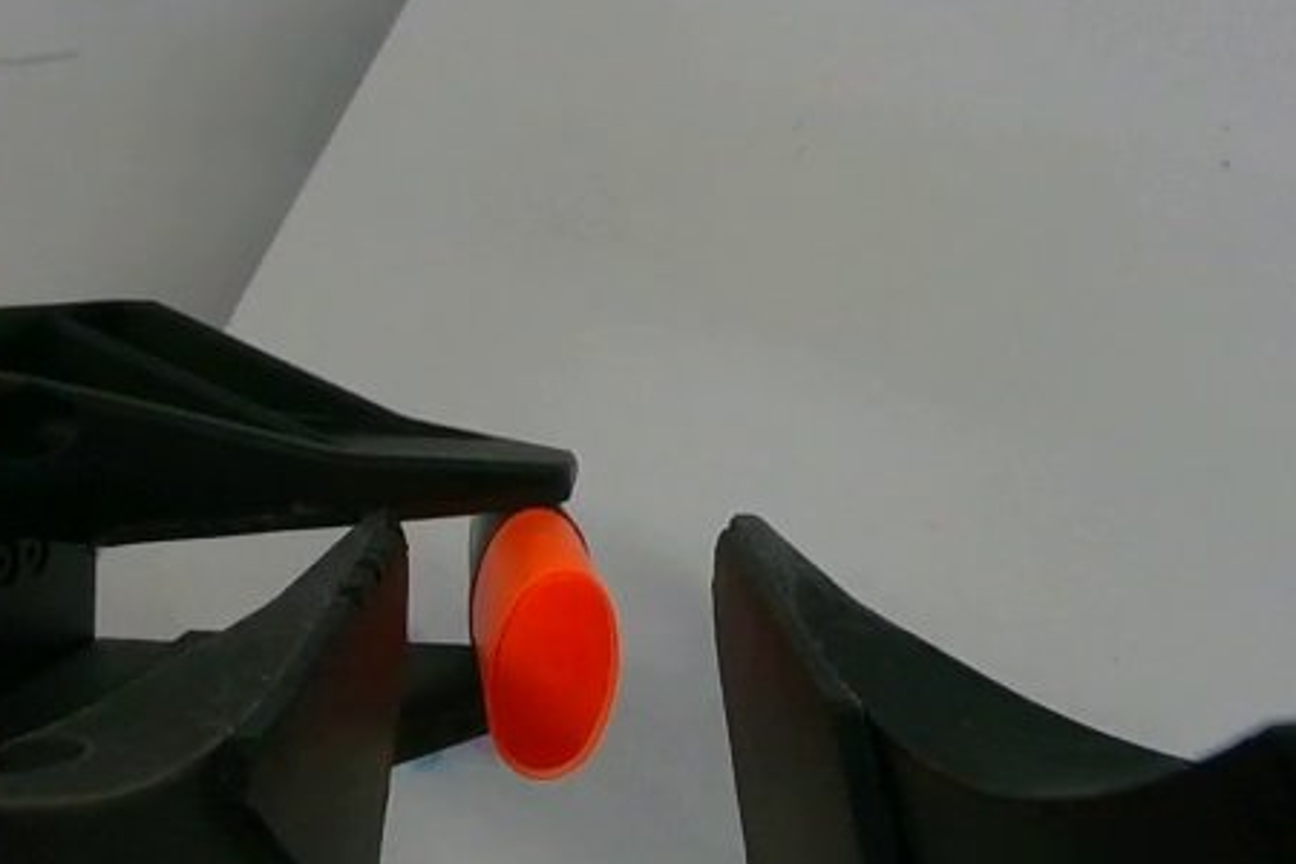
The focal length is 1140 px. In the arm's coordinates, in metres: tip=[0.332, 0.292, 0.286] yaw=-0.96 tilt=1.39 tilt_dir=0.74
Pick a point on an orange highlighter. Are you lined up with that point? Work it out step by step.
Orange highlighter: at (545, 623)
Where the gripper would land if it went straight down: (560, 542)
Offset right in the image ≈ 0.003 m
Offset up in the image ≈ -0.013 m
Image right, in the arm's axes = (cos(yaw), sin(yaw)) = (cos(-0.96), sin(-0.96)) = (0.574, -0.819)
Image up, in the arm's axes = (-sin(yaw), cos(yaw)) = (0.819, 0.574)
Move = offset right · image right + offset up · image up = 0.003 · (0.574, -0.819) + (-0.013) · (0.819, 0.574) = (-0.009, -0.010) m
New position = tip + move = (0.332, 0.292) + (-0.009, -0.010) = (0.323, 0.282) m
Distance to move = √((-0.009)² + (-0.010)²) = 0.013 m
Lined up (within 0.02 m)? 0.013 < 0.02, so yes
